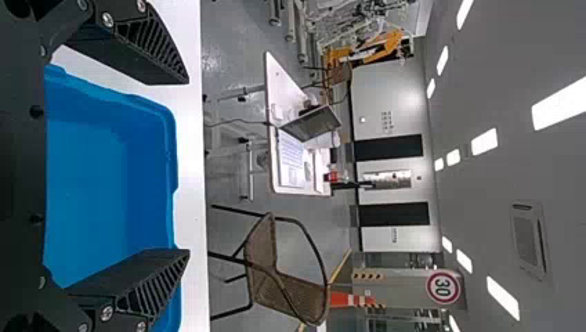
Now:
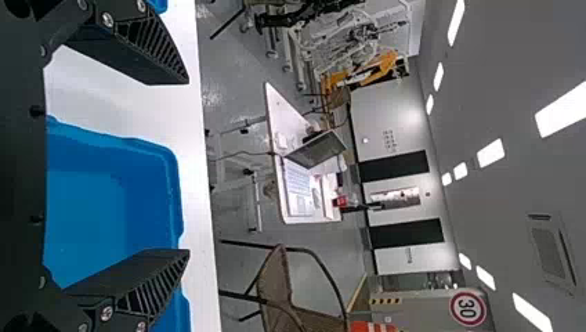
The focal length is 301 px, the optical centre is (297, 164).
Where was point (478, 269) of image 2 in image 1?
[458, 252]
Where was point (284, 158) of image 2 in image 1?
[278, 129]
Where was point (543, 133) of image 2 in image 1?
[537, 126]
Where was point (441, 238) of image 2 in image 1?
[427, 221]
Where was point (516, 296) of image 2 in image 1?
[489, 279]
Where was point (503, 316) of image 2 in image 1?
[475, 296]
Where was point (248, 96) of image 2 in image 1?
[248, 64]
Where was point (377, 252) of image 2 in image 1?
[364, 230]
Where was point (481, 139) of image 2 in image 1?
[477, 127]
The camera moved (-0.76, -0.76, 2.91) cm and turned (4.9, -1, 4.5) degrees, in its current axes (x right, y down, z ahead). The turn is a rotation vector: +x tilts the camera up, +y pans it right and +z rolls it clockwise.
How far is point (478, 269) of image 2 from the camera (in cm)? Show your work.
In image 1: (458, 252)
Lens distortion: small
With the camera's turn undone = (458, 252) rotated by (-4.9, 1, -4.5) degrees = (477, 268)
Shift in x = 477 - 478 = -1 px, too small to triangulate
Estimated depth ≈ 671.0 cm
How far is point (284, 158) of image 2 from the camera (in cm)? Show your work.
In image 1: (278, 129)
Lens distortion: small
With the camera's turn undone = (278, 129) rotated by (-4.9, 1, -4.5) degrees = (282, 156)
Shift in x = 282 - 284 = -2 px, too small to triangulate
Estimated depth ≈ 123.1 cm
